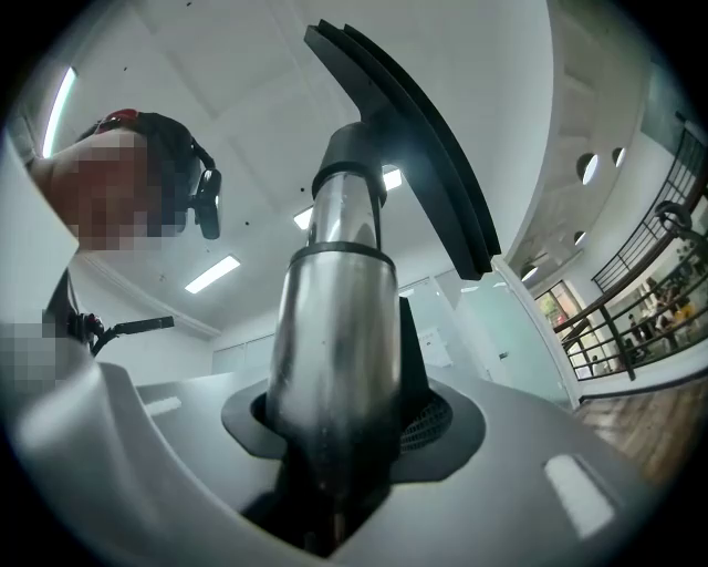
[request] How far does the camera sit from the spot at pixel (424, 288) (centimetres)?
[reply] 203.8 cm or so.
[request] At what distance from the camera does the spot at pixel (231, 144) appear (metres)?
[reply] 1.341 m or so.
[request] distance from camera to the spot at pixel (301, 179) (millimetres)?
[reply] It's roughly 1942 mm from the lens.
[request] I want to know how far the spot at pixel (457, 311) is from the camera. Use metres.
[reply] Approximately 1.767 m.
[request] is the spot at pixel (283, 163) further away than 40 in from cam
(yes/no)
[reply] Yes.
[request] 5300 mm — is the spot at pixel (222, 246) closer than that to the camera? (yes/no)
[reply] Yes.
